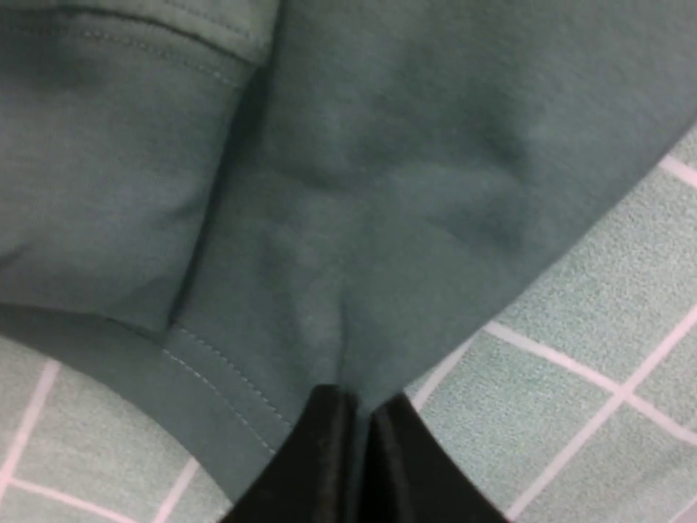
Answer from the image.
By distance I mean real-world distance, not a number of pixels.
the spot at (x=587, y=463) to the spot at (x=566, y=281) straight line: 5.2 cm
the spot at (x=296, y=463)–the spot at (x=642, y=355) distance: 9.5 cm
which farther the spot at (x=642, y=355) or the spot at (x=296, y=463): the spot at (x=642, y=355)
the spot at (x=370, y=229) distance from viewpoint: 12.3 cm
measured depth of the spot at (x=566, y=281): 13.9 cm
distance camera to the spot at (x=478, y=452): 15.9 cm
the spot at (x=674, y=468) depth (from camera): 16.2 cm
